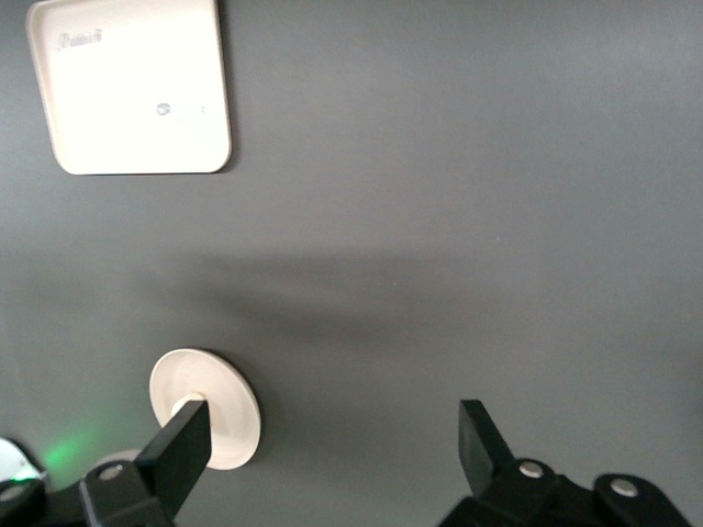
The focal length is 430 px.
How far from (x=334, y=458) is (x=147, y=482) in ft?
1.73

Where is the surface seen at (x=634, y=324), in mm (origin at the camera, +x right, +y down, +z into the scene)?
(274, 58, 413)

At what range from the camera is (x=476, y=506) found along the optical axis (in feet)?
0.28

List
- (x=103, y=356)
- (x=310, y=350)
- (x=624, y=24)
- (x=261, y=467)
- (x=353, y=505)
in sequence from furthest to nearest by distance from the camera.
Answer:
(x=103, y=356) > (x=261, y=467) > (x=353, y=505) > (x=310, y=350) > (x=624, y=24)

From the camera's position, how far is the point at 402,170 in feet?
1.49

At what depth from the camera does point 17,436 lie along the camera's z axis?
0.89m

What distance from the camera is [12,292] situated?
757mm

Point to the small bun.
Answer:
(183, 396)

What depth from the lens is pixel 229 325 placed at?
59.7 centimetres

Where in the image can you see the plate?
(225,423)

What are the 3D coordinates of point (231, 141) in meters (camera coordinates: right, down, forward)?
(-0.150, -0.151, 0.516)

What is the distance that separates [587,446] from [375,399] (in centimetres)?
24.4

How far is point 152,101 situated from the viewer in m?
0.54

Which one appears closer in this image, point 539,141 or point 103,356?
point 539,141

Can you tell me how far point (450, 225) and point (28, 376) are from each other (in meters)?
0.86

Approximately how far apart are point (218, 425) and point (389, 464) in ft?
0.89

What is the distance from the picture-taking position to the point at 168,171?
0.56m

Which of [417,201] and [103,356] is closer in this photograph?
[417,201]

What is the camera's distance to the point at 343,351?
541 millimetres
